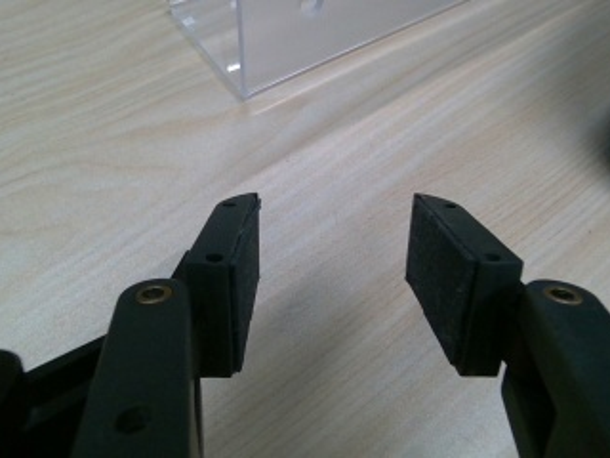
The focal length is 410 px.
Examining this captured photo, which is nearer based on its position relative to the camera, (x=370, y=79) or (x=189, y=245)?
(x=189, y=245)

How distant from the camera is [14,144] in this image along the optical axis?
0.488 ft

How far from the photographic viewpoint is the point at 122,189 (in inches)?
5.67

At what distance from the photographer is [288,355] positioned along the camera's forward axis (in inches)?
4.84

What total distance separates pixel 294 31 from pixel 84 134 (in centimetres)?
8.7

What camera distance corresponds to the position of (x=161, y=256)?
134 millimetres

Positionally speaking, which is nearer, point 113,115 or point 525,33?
point 113,115

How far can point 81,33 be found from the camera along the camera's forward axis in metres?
0.178

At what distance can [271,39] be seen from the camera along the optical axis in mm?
148

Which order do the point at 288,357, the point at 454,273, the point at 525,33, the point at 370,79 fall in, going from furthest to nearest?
the point at 525,33 → the point at 370,79 → the point at 288,357 → the point at 454,273

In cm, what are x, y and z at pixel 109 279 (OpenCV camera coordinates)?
(-6.1, 1.6, 12.9)

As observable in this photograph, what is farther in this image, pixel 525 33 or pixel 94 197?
pixel 525 33

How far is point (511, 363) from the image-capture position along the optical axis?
7.6cm

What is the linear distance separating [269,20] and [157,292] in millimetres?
108

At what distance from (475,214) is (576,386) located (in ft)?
0.353

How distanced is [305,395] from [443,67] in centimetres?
15.6

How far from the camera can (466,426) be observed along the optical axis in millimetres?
118

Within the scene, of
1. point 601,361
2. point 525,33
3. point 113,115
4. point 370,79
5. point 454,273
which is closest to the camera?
point 601,361

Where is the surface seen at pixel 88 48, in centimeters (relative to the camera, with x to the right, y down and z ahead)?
(-9.2, -7.7, 17.4)

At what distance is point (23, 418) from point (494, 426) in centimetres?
11.7

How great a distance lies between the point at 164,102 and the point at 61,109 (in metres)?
0.038

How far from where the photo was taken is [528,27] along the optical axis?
210 mm

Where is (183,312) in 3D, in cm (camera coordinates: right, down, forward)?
(-2.0, 1.3, 6.7)
